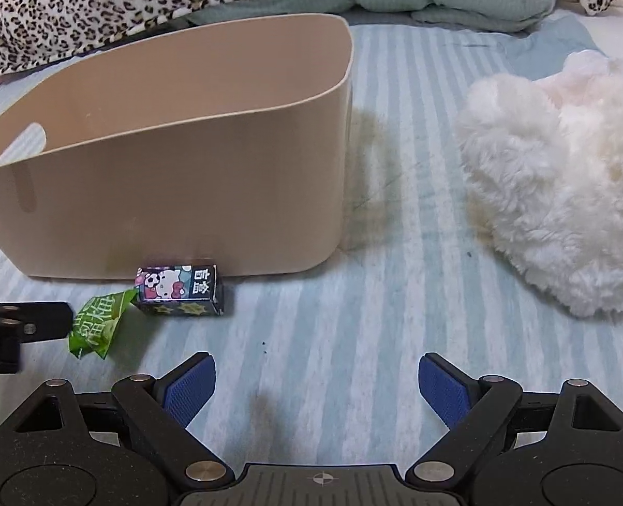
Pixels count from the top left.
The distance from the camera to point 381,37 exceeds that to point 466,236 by two hundred sixty-five millimetres.
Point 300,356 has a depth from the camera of two hundred four millimetres.
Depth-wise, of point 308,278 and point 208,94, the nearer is point 308,278.
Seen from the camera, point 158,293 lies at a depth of two hundred eight millimetres.
